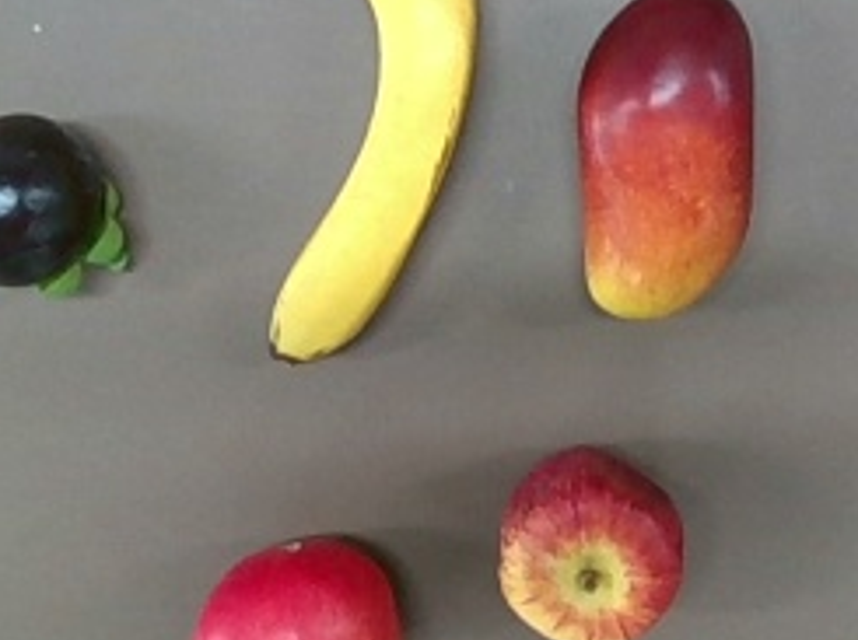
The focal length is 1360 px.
Which border of the frame, right or left, lies nearest the apple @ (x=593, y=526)? Format: JSON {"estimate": "right"}
A card covers exactly one half of the image, left or right. Which half must it be if the apple is hidden? Format: JSON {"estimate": "right"}
